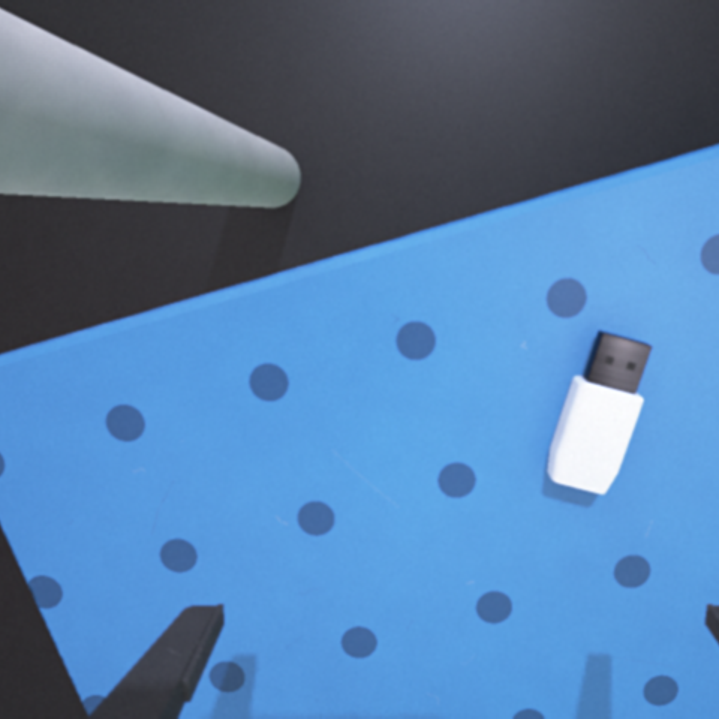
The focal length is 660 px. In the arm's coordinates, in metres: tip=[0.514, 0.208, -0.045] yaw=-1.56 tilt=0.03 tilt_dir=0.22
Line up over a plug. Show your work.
Plug: pixel (599, 414)
Spot straight below the gripper: (451, 496)
Gap right in the picture ≈ 0.033 m
Gap up in the picture ≈ 0.025 m
Picture right, in the arm's axes = (cos(yaw), sin(yaw)) = (cos(-1.56), sin(-1.56)) = (0.011, -1.000)
Picture up, in the arm's axes = (-sin(yaw), cos(yaw)) = (1.000, 0.011)
Move = gap right × picture right + gap up × picture up = 0.033 × (0.011, -1.000) + 0.025 × (1.000, 0.011) = (0.025, -0.033) m
New position = tip + move = (0.514, 0.208) + (0.025, -0.033) = (0.539, 0.175) m
Distance to move = √(0.025² + (-0.033)²) = 0.041 m
Lined up before the move (within 0.02 m)? 0.041 ≥ 0.02, so no
